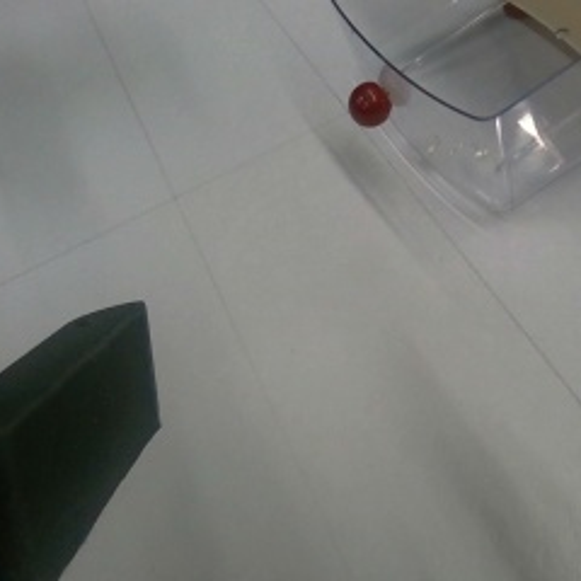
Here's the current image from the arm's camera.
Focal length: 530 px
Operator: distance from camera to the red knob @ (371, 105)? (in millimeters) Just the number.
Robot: 200
